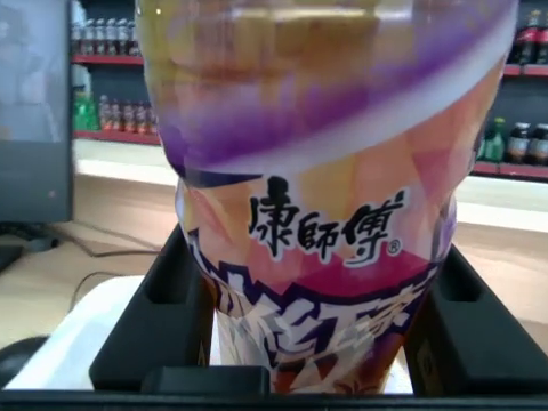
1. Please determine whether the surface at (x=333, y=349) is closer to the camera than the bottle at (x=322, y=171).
Nope
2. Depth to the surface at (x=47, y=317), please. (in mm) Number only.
462
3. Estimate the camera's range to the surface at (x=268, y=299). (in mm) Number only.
74
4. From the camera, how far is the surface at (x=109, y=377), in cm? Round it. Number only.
6
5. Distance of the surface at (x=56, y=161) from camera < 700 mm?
Yep
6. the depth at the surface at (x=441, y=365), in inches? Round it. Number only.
3
